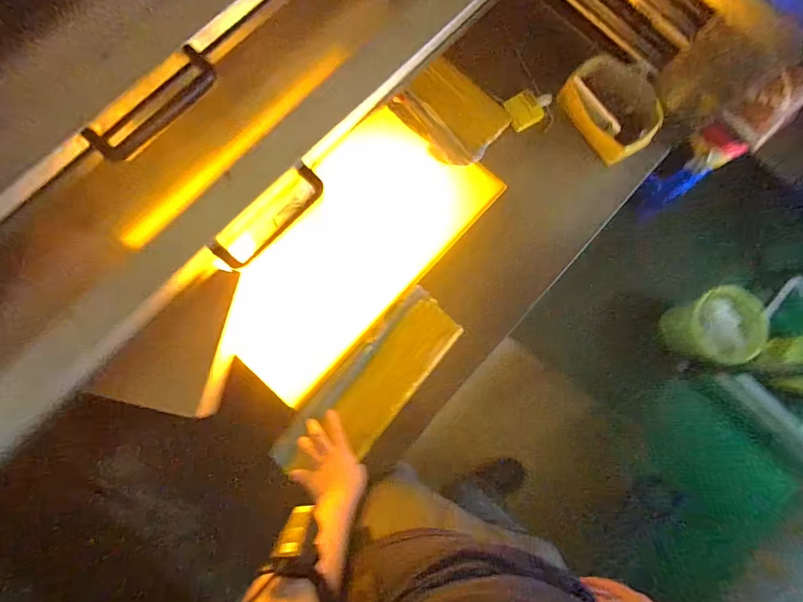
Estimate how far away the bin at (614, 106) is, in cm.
83.7
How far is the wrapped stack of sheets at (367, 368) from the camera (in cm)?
76.1
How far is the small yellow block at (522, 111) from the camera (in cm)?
87.9
